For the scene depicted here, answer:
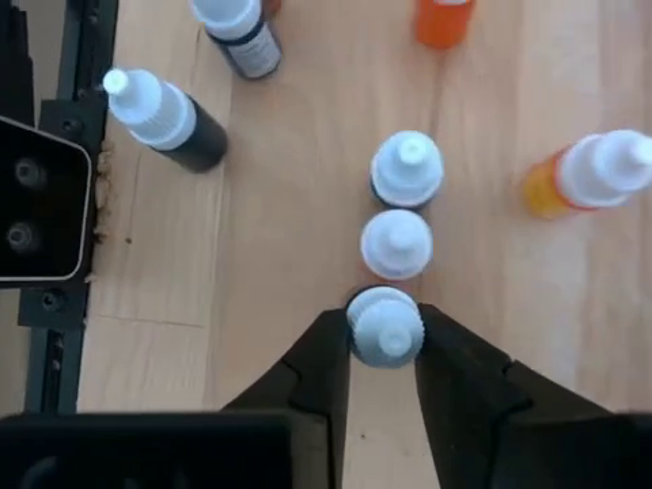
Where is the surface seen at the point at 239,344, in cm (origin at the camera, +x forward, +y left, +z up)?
(14.4, 2.8, -3.2)

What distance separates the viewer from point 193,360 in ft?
0.478

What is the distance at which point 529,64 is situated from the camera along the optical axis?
0.451ft

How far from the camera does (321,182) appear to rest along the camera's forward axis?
14.4 centimetres

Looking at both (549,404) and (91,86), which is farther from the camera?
(91,86)

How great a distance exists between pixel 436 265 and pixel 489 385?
7.4cm

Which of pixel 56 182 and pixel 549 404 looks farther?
pixel 56 182

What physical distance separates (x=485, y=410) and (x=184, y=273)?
11.1 centimetres

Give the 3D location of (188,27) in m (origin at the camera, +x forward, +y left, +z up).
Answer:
(0.151, 0.047, 0.074)

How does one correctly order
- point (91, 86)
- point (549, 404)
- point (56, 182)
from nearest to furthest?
point (549, 404), point (56, 182), point (91, 86)

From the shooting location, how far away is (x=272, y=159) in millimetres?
146

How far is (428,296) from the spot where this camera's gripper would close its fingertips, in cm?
3.5

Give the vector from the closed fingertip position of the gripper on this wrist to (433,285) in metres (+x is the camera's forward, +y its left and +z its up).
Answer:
(0.029, -0.021, 0.006)

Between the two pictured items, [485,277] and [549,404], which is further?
[485,277]

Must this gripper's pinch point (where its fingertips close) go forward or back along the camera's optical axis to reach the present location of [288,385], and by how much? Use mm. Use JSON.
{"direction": "back", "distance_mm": 43}

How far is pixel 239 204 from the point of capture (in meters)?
0.146

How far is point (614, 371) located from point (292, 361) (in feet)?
0.361

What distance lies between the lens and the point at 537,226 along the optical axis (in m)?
0.135

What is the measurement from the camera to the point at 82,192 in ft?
0.458

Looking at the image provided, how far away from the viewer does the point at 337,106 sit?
5.67 inches

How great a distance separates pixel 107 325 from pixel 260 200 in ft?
0.219

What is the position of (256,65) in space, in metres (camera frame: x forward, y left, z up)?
(0.140, 0.022, 0.056)

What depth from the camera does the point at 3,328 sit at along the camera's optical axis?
36.5cm

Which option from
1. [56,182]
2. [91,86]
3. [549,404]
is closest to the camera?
[549,404]

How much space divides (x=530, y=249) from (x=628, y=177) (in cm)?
4.5

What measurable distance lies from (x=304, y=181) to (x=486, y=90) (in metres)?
0.065

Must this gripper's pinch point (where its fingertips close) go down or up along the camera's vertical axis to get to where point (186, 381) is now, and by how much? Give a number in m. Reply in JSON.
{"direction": "down", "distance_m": 0.026}
